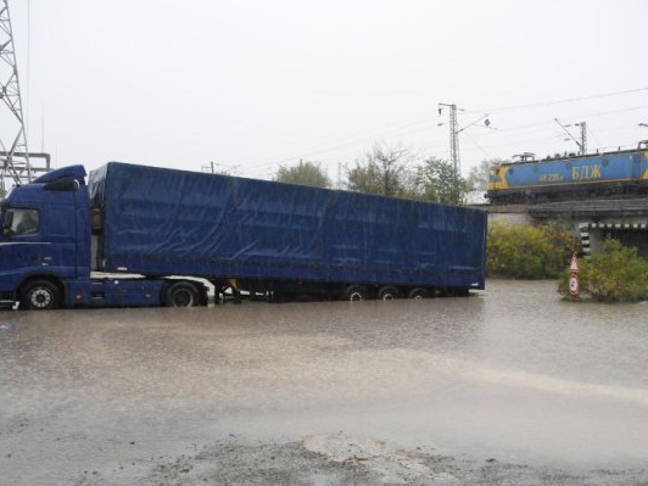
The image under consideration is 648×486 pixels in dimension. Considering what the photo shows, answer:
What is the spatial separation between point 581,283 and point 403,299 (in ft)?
18.0

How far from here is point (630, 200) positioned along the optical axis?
34688 mm

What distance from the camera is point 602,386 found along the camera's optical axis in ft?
25.0

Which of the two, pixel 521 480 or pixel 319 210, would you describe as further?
pixel 319 210

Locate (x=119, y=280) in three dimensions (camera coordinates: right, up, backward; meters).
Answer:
(-4.80, -0.89, -14.94)

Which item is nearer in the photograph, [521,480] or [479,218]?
[521,480]

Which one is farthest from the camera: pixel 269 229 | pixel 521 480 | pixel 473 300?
pixel 473 300

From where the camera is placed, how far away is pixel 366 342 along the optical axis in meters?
10.5

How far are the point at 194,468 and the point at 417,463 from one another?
5.42ft

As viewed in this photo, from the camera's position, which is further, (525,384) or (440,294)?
(440,294)

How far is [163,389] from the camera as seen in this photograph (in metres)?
6.98

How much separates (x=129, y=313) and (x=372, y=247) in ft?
24.2

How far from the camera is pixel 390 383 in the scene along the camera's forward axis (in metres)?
7.54

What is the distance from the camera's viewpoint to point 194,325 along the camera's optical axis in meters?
12.2

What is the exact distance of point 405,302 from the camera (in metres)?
18.4

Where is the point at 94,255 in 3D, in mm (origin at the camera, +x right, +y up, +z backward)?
(-5439, -289, -15044)

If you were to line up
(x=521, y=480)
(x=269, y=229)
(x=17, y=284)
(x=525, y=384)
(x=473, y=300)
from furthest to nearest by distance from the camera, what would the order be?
(x=473, y=300)
(x=269, y=229)
(x=17, y=284)
(x=525, y=384)
(x=521, y=480)

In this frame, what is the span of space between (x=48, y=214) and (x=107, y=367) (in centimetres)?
748

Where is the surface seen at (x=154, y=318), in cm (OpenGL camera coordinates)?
(-353, -157, -1320)

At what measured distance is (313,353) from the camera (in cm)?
938

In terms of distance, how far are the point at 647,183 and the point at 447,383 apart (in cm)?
3429

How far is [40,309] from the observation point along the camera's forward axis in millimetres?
14207

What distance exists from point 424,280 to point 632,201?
20.1 meters
